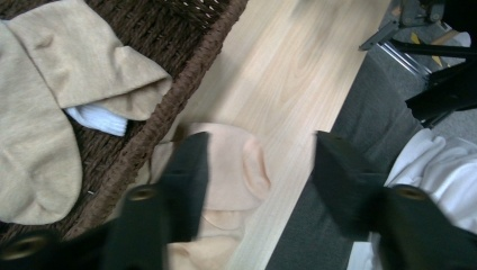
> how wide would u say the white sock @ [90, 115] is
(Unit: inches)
Around 0.8 inches, I'd say.
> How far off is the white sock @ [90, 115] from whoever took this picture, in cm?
20.3 centimeters or so.
